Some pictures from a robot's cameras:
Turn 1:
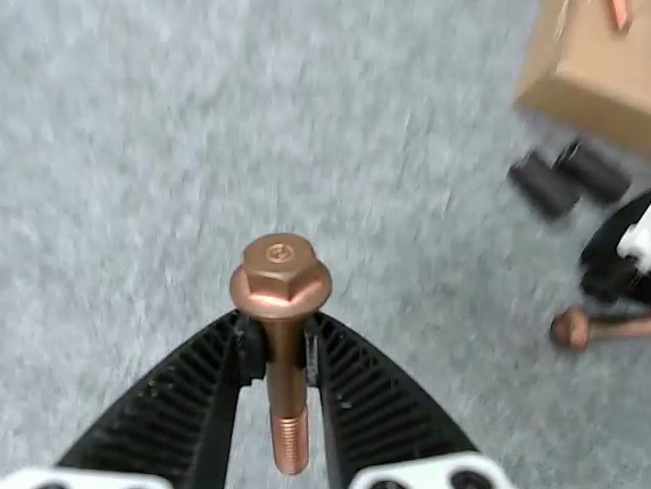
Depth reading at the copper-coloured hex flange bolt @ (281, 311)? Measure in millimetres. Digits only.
116

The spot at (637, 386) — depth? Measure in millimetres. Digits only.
264

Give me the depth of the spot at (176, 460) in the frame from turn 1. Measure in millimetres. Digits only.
83

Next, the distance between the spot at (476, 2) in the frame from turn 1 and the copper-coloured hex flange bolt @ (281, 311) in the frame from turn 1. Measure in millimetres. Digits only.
246

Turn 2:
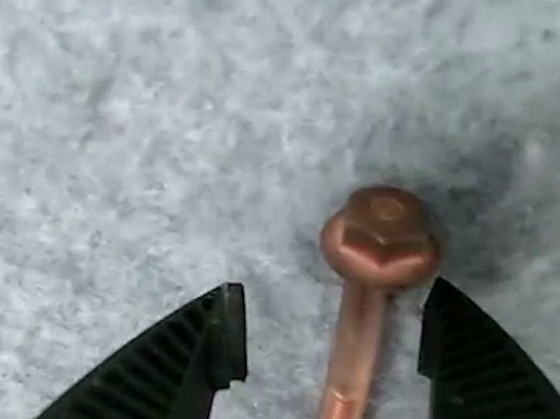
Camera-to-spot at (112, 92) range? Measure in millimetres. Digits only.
112

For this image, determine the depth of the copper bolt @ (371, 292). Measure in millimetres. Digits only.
125

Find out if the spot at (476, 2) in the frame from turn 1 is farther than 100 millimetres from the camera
yes

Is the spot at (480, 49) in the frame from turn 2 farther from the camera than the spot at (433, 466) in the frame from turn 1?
yes

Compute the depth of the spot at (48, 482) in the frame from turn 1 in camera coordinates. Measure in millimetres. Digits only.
73

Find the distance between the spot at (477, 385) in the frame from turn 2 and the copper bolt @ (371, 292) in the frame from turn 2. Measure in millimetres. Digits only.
32

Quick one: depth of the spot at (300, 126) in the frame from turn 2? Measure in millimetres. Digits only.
112

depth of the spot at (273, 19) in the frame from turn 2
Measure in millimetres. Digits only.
102

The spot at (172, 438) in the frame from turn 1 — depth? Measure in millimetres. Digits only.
87

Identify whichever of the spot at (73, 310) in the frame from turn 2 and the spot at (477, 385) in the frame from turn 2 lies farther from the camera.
spot at (73, 310) in the frame from turn 2

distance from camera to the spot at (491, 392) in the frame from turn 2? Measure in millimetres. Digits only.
96

